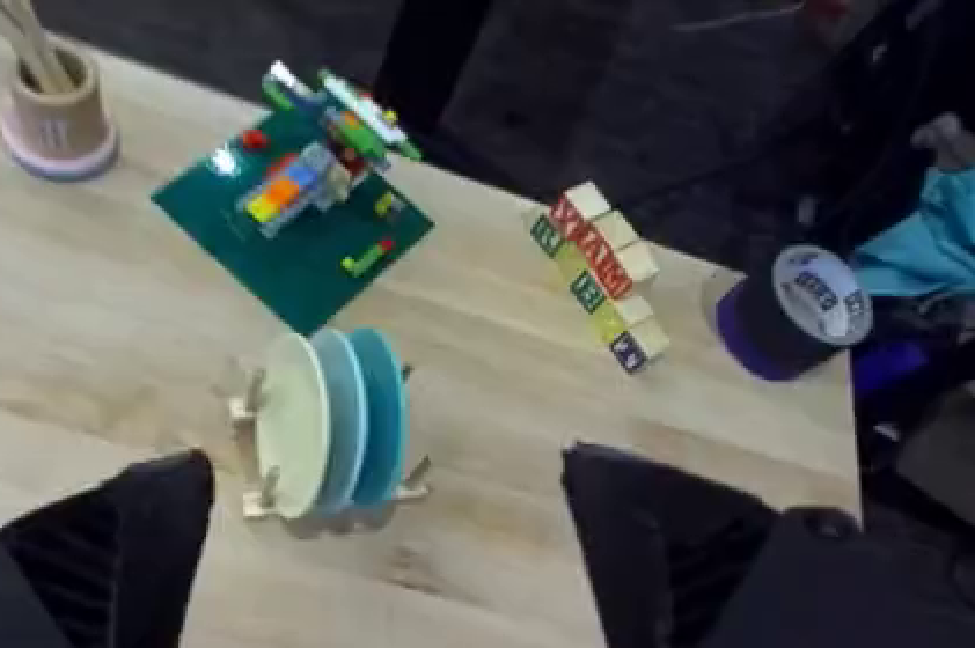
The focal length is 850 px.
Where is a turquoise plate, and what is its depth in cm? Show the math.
Pixel: (380, 475)
Edges: (376, 331), (381, 502)
Span in pixels = sqrt((381 - 376)^2 + (502 - 331)^2) = 171 px
Actual span ≈ 10.5 cm
Depth = focal length * actual span / span in pixels = 850 * 10.5 / 171 = 52.2 cm
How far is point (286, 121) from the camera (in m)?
0.689
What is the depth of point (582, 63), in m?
2.158
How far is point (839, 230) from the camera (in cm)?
199.8
